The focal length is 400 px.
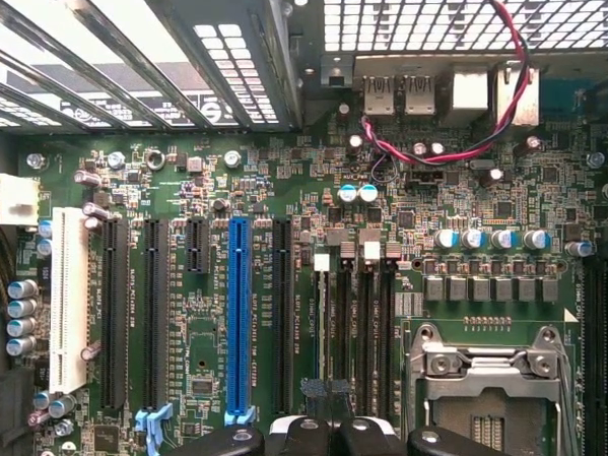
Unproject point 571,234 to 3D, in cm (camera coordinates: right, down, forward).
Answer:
(12.6, 0.3, 18.4)

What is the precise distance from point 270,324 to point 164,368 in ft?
0.182

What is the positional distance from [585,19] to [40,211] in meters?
0.246

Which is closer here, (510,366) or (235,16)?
(235,16)

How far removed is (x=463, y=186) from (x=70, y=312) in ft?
0.642

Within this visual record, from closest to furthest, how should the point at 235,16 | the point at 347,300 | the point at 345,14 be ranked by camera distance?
the point at 235,16 < the point at 345,14 < the point at 347,300

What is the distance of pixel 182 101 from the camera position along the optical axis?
0.515ft

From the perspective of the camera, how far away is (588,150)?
0.613ft

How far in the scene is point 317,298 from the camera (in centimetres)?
19.0

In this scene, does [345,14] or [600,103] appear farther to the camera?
[600,103]

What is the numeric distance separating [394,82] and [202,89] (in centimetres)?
8.3

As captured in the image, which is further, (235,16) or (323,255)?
(323,255)

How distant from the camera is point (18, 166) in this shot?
0.668 ft

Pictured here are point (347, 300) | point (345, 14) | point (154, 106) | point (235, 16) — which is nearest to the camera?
point (235, 16)

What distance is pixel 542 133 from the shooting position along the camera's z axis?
0.618 ft

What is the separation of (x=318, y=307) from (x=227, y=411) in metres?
0.064

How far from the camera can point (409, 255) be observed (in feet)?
0.621

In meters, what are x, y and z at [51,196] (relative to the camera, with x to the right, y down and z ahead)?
(-0.128, -0.016, 0.202)

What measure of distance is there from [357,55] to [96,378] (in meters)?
0.193

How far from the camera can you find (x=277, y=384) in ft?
0.605

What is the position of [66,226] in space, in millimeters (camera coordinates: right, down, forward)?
(-111, 0, 186)

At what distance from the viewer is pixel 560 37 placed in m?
0.144

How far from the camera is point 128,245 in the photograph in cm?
19.8
